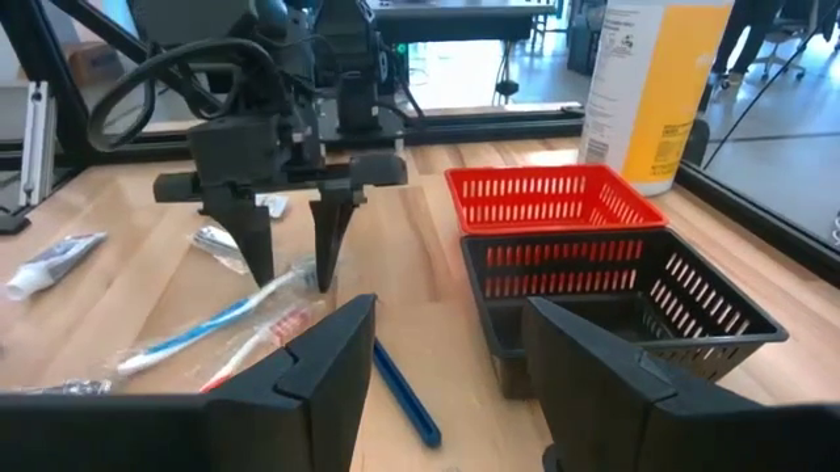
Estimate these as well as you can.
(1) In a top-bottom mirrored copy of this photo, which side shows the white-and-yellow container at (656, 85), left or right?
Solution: right
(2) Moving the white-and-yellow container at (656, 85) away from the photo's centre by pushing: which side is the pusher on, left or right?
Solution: left
